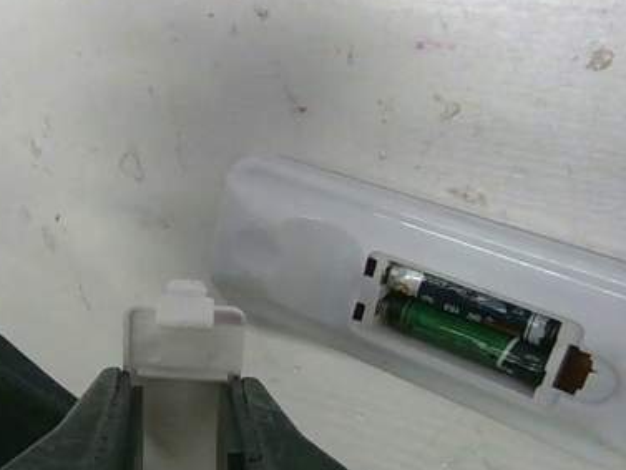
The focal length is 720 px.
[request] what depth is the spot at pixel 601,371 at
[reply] 178 mm.
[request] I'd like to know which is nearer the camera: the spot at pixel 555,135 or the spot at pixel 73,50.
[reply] The spot at pixel 555,135.
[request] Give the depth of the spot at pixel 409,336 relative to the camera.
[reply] 201 mm.
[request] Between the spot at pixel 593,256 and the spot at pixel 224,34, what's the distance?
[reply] 127 mm.
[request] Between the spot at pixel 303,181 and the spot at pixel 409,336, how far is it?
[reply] 53 mm.
